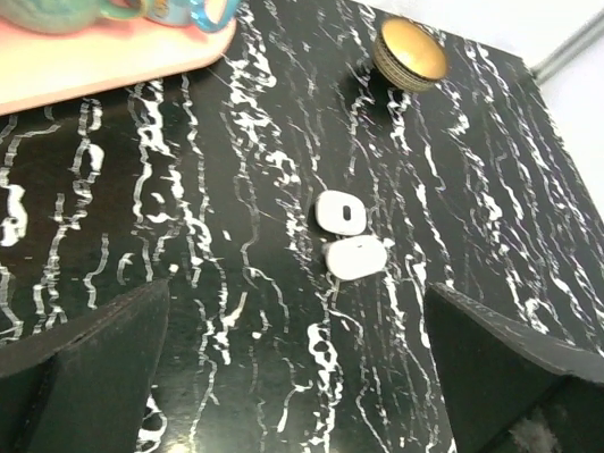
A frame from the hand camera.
- Depth of the spot at pixel (414, 377) from the viewer? Reply in plain English.
- Along the camera's viewing axis, the spot at pixel (414, 377) is 428 millimetres out.
- What's the difference between how far the spot at pixel (563, 129) is and how far the spot at pixel (332, 59) is from the camera? Reply in plain English.
- With the spot at pixel (332, 59) set to zero depth, the spot at pixel (563, 129) sits at 253 millimetres.
- Work out how far the spot at pixel (211, 170) is from the camera's viewpoint. Reply in plain English.
- The depth of the spot at pixel (211, 170) is 432 millimetres.
- Based on this photo, what's the distance between the spot at pixel (575, 150) and the spot at pixel (414, 377)? Reply in plain English.
- Between the spot at pixel (575, 150) and the spot at pixel (414, 377), the distance is 609 millimetres.
- Give the depth of the spot at pixel (491, 349) relative to the camera. Reply in plain English.
- The spot at pixel (491, 349) sits 99 millimetres from the camera.
- If you stretched a string from the spot at pixel (332, 59) straight to the spot at pixel (491, 349), how long would it be? Reply in plain English.
- The 3D distance between the spot at pixel (332, 59) and the spot at pixel (491, 349) comes to 558 millimetres.
- I'd like the distance from the camera to the spot at pixel (387, 69). Reply in plain English.
- The spot at pixel (387, 69) is at a depth of 574 millimetres.
- Work out how far the spot at pixel (575, 150) is from the camera's viewpoint. Reply in plain English.
- The distance between the lens and the spot at pixel (575, 150) is 801 millimetres.
